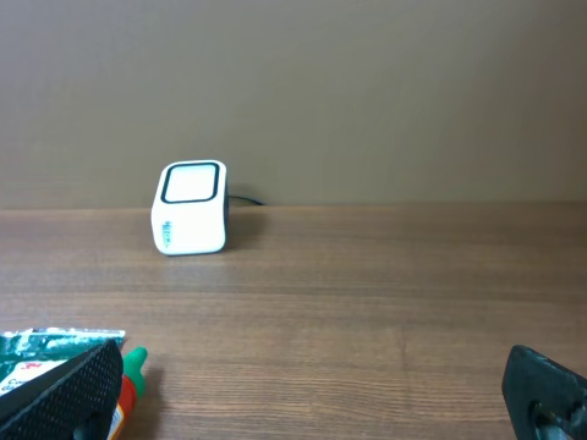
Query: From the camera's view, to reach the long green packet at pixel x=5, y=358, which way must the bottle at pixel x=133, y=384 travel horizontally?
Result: left
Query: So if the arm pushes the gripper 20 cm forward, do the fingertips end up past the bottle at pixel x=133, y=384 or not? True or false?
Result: true
